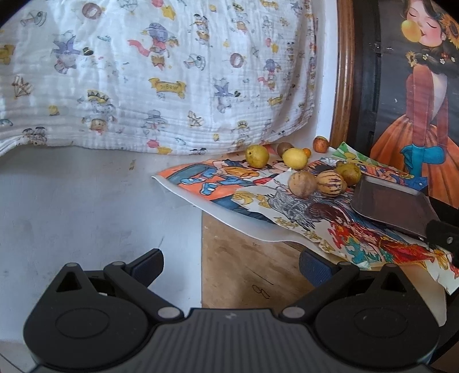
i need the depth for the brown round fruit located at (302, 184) 32.6 cm
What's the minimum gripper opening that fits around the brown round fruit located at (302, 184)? 4.7 cm
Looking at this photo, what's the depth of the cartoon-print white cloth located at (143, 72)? 27.4 cm
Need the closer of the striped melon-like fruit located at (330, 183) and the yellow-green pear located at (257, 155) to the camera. the striped melon-like fruit
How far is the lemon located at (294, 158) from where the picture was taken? 48.3 cm
